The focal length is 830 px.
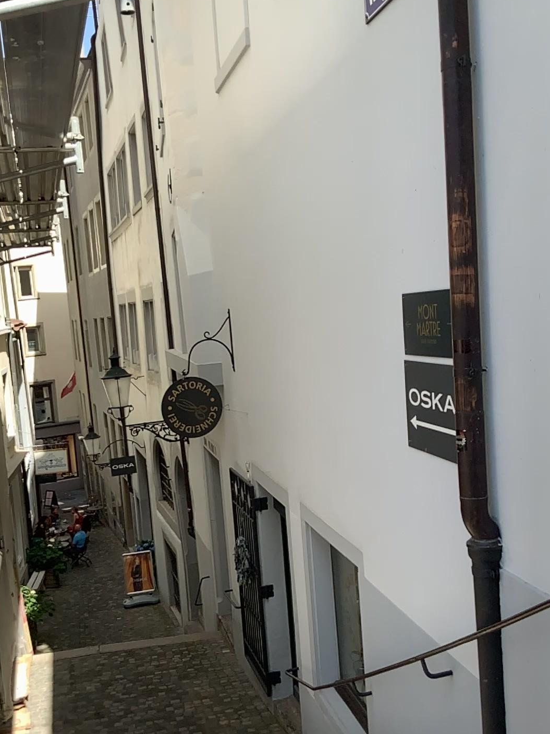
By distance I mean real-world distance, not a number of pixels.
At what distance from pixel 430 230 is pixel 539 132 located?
0.89 meters

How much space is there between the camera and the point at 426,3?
11.5ft

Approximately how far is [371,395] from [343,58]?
1.68 meters

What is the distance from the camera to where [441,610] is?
12.1 feet

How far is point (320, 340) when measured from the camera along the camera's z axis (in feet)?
16.3

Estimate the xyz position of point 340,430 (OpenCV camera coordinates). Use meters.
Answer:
(0.37, 0.36, 4.73)

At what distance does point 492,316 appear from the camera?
9.87 ft

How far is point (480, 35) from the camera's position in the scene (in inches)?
115

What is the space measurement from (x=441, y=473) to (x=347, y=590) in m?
1.60

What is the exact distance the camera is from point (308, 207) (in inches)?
194

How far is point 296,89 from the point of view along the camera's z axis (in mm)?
4967

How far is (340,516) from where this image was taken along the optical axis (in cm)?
488

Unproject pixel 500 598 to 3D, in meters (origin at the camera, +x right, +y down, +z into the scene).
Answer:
(0.84, 0.86, 3.08)

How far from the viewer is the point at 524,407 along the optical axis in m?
2.85

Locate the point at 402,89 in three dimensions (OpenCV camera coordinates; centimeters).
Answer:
(54, -118, 367)
